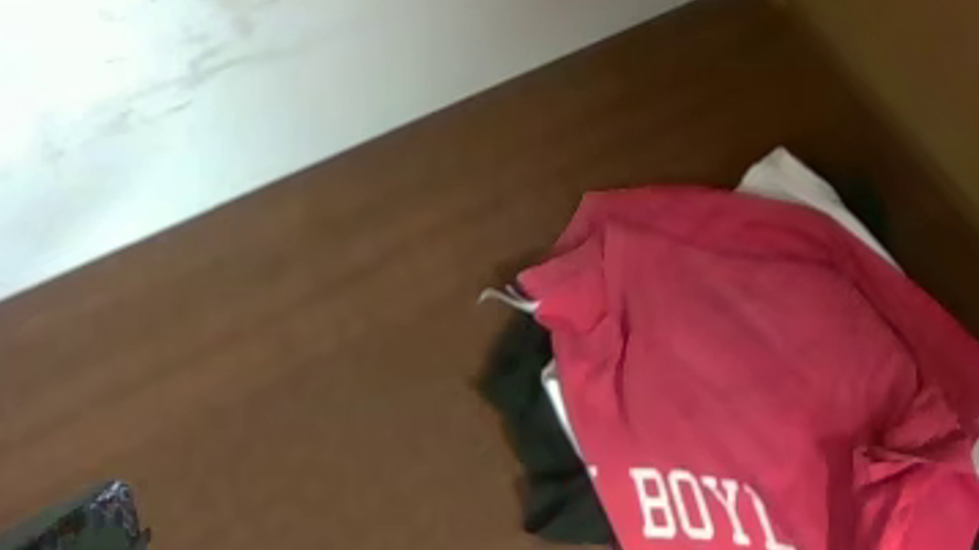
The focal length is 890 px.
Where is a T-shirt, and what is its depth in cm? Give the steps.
Position in the image: (778, 387)
Edges: (581, 446), (969, 446)
Span in pixels = 969 - 581 = 388 px
True span: about 23.7 cm
Depth = focal length * true span / span in pixels = 890 * 23.7 / 388 = 54.4 cm
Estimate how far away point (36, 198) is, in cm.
57.9
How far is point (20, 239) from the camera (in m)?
0.601
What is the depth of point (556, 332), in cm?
59.7
